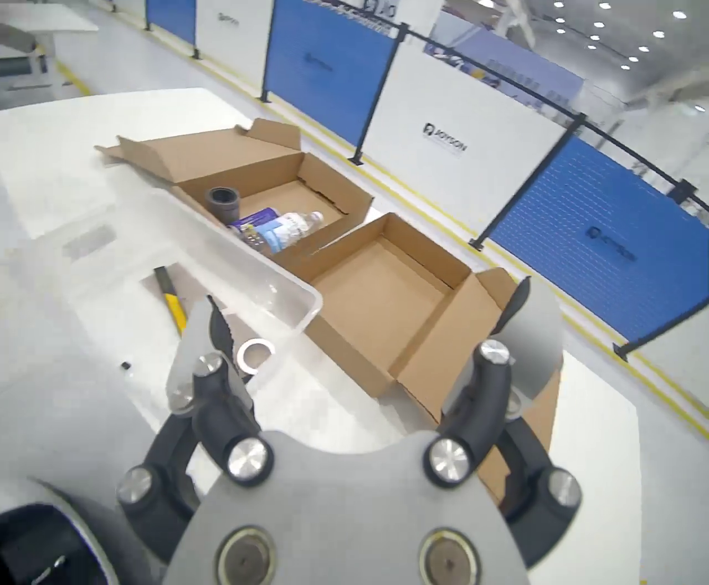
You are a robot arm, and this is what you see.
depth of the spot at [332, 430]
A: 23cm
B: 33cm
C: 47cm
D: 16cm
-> B
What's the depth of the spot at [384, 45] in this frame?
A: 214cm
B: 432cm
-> A
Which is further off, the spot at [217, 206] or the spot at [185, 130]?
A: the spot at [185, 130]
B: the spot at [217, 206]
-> A
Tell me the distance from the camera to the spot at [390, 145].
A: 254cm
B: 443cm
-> A
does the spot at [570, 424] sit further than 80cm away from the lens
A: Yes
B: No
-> B
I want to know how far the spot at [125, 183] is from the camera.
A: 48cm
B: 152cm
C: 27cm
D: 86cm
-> A
